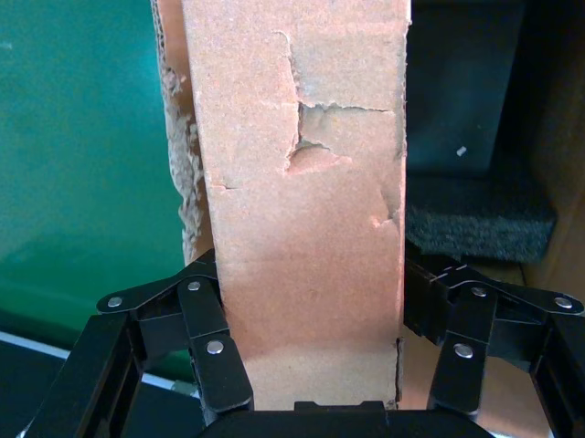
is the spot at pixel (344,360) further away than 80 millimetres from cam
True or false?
True
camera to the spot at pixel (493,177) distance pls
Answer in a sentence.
The spot at pixel (493,177) is at a depth of 452 millimetres.
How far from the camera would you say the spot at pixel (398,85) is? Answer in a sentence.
The depth of the spot at pixel (398,85) is 100 millimetres.
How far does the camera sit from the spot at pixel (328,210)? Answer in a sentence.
In this image, the depth of the spot at pixel (328,210) is roughly 111 millimetres.
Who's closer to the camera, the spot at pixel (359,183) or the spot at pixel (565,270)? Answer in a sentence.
Of the spot at pixel (359,183) and the spot at pixel (565,270), nearest the camera position is the spot at pixel (359,183).
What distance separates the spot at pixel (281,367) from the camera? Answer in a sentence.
The estimated depth of the spot at pixel (281,367) from the camera is 128 millimetres.
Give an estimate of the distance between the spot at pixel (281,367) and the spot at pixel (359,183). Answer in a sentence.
Taking depth into account, the spot at pixel (281,367) and the spot at pixel (359,183) are 65 millimetres apart.
